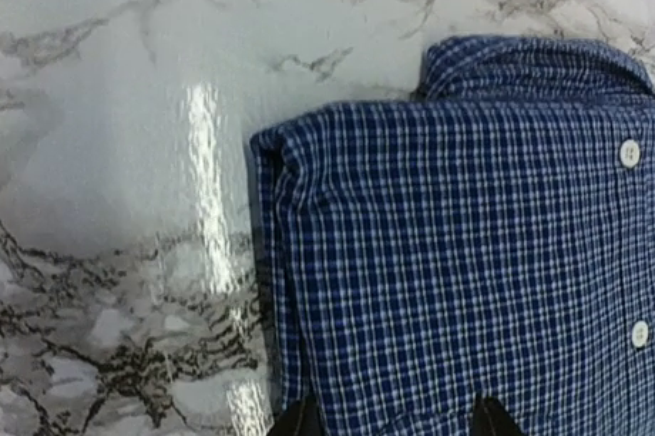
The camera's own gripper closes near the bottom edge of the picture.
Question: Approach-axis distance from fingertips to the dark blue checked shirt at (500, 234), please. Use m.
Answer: approximately 0.087 meters

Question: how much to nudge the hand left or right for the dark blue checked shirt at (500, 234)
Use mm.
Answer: 40 millimeters to the right

